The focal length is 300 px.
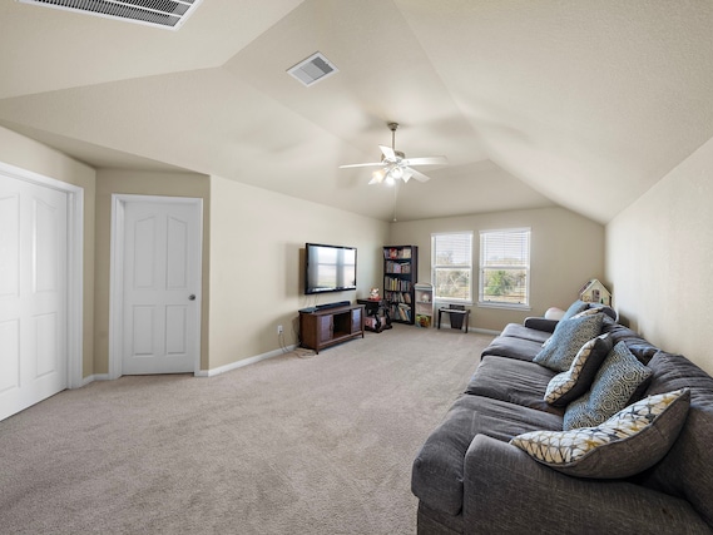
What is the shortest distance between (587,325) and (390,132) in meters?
2.76

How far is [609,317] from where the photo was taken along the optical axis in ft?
9.00

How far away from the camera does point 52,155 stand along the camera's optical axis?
2.87 metres

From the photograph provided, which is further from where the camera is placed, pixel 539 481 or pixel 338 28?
pixel 338 28

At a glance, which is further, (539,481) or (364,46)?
(364,46)

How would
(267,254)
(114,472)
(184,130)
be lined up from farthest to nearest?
1. (267,254)
2. (184,130)
3. (114,472)

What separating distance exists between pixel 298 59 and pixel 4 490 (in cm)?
330

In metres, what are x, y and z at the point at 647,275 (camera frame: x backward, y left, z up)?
(-2.41, -2.43, -0.06)

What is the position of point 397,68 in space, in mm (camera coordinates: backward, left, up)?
(-2300, -324, 1528)

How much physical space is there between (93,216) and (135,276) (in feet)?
2.42

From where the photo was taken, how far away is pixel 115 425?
247 cm

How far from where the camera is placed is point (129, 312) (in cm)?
353

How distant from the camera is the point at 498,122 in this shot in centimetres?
249

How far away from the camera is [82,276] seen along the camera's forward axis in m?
3.20

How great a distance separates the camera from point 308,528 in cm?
149

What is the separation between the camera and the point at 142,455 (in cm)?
208

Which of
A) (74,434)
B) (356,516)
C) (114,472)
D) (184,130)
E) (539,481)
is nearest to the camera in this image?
(539,481)

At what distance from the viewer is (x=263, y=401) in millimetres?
2892

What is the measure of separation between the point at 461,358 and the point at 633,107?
3406 mm

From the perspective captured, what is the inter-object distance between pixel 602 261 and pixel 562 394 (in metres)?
4.13

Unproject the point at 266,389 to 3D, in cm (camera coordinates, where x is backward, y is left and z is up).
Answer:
(-317, 93, -126)

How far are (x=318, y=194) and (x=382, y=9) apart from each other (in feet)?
10.5
